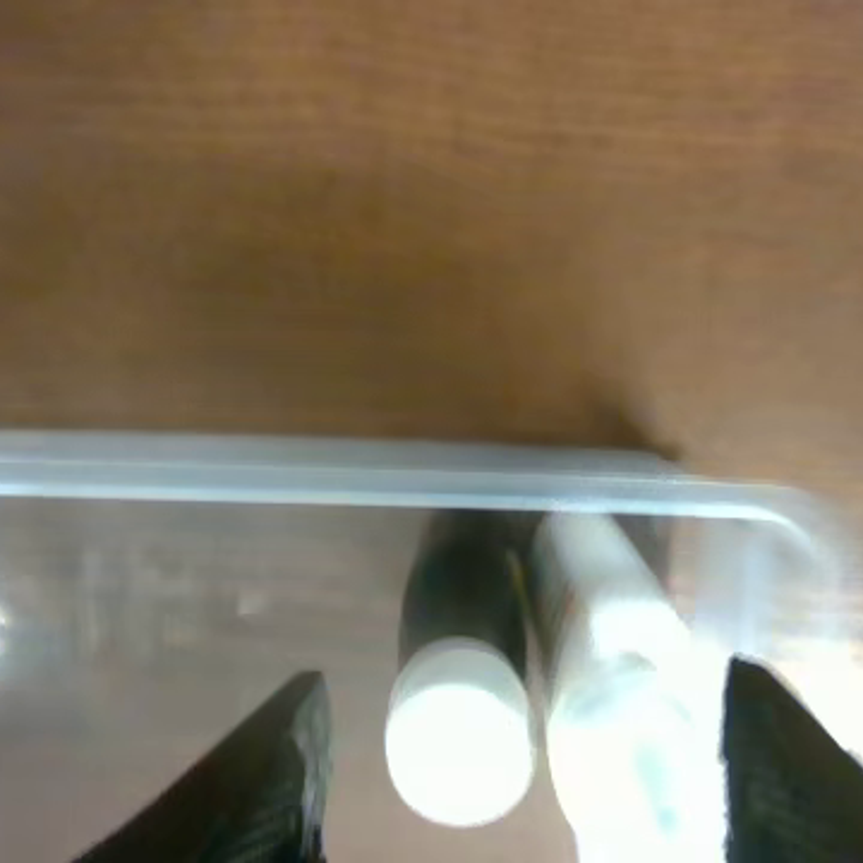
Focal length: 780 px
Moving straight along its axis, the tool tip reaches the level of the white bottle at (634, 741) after 4 cm.
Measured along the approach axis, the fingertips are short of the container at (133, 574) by 15 cm.
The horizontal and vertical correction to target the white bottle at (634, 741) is 3 cm to the right and 5 cm down.
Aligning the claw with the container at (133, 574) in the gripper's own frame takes 13 cm to the left and 9 cm down.
